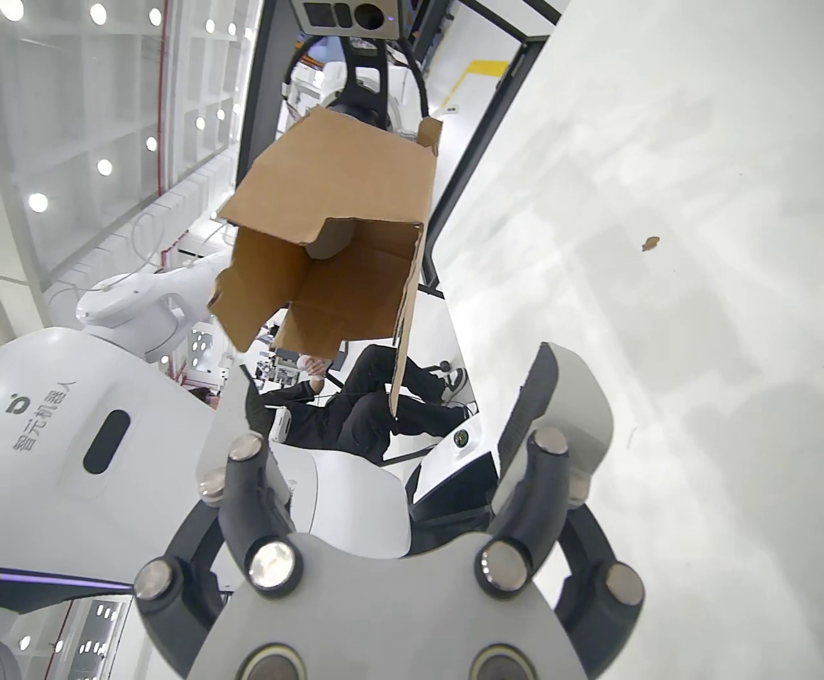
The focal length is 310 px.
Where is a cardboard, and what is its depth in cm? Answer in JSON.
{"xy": [344, 187], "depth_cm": 14.2}
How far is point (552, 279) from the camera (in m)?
0.330
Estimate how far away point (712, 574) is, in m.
0.159
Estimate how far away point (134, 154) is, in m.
3.969
